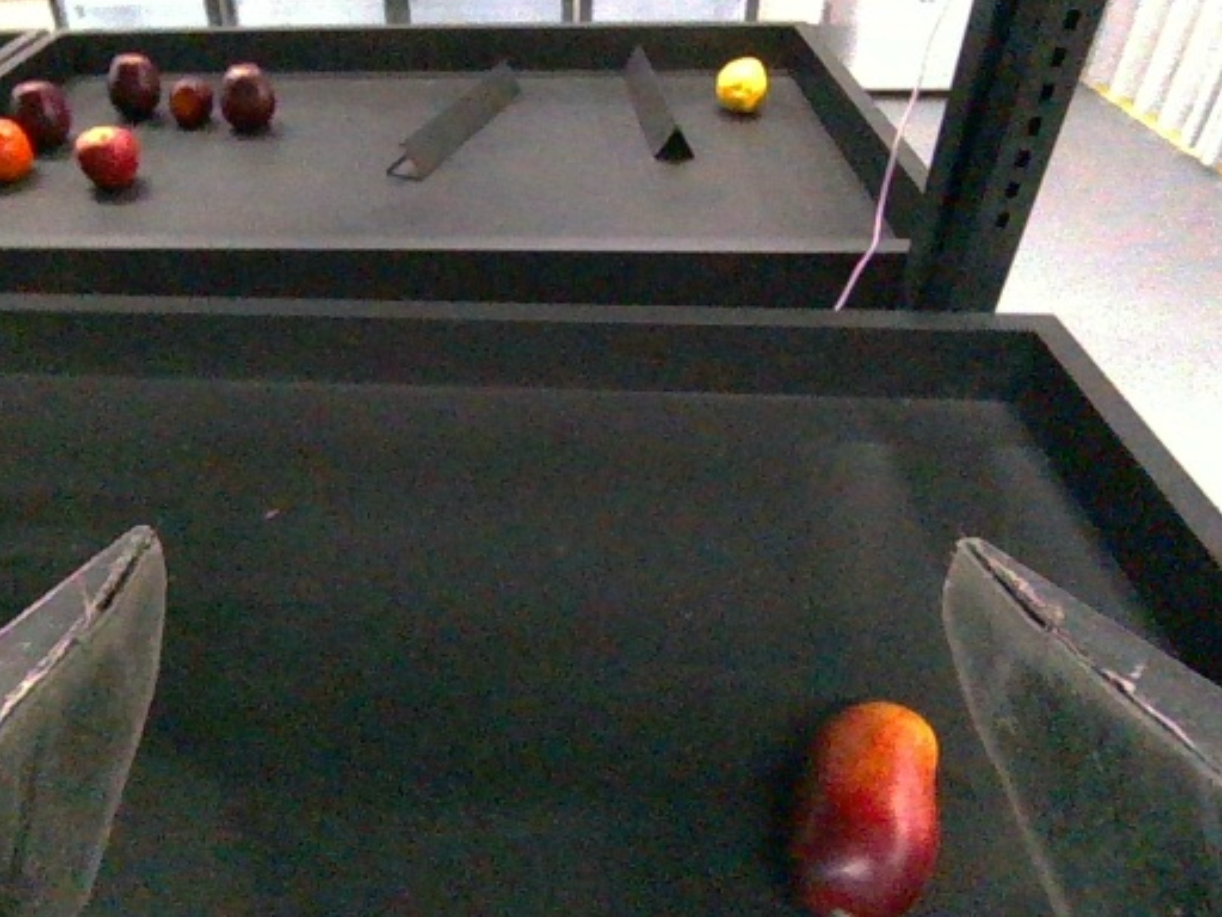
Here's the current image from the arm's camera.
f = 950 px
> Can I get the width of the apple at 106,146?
7.3 cm
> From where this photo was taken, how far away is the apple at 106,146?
114.4 cm
